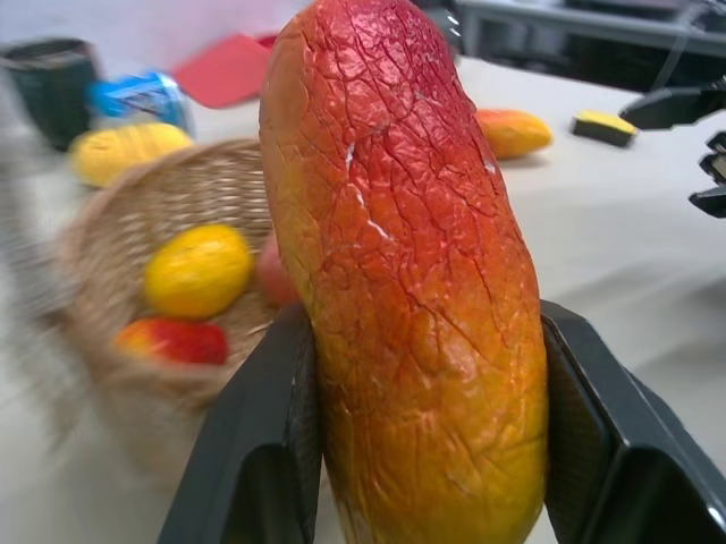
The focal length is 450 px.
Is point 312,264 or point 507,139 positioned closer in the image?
point 312,264

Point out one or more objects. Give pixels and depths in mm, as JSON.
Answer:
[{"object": "mango", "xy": [408, 285], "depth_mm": 66}]

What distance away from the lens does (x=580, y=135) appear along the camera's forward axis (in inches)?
20.86

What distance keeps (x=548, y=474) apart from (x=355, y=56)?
0.250 feet

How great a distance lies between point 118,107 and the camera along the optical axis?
1.326 ft

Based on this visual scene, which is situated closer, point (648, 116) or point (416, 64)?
point (416, 64)

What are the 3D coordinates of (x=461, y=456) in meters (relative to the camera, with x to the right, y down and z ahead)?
(0.013, 0.025, 0.061)

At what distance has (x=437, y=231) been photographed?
0.069 meters

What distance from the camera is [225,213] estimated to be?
29.4 centimetres

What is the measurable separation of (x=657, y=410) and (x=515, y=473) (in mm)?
21

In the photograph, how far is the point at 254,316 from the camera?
0.264 meters

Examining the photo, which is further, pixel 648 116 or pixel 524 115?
pixel 524 115

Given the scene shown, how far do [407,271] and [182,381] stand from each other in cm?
9.2

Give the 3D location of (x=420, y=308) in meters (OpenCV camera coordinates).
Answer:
(0.008, 0.005, 0.065)

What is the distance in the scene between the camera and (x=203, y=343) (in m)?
0.228

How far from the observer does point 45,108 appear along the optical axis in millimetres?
417

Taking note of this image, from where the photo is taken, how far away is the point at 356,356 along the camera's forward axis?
0.221 feet

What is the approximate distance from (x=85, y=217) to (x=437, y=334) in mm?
203
